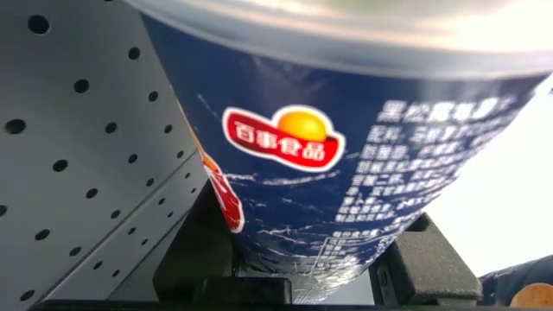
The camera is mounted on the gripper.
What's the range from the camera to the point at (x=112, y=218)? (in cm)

15.5 cm

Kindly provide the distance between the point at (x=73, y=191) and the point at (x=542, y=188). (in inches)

14.8 in

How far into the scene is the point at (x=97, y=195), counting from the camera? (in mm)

138 mm

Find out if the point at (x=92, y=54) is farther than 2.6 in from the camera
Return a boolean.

True

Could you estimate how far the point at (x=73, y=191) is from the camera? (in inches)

5.0 in

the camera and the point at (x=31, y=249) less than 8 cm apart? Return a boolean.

False

